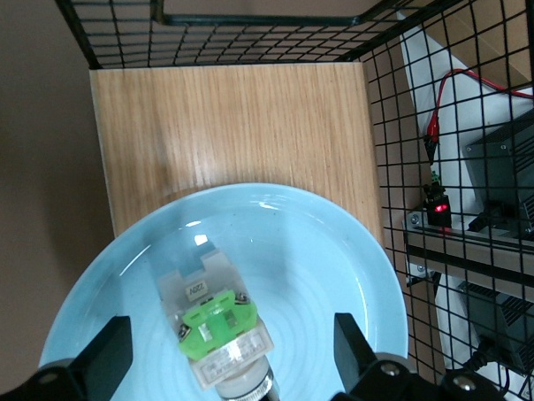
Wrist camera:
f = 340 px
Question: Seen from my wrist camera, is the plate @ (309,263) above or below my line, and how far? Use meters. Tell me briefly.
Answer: A correction of 0.020 m up.

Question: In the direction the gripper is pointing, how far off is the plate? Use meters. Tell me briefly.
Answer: Roughly 0.031 m.

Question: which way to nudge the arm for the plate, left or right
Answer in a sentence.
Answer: The answer is right.

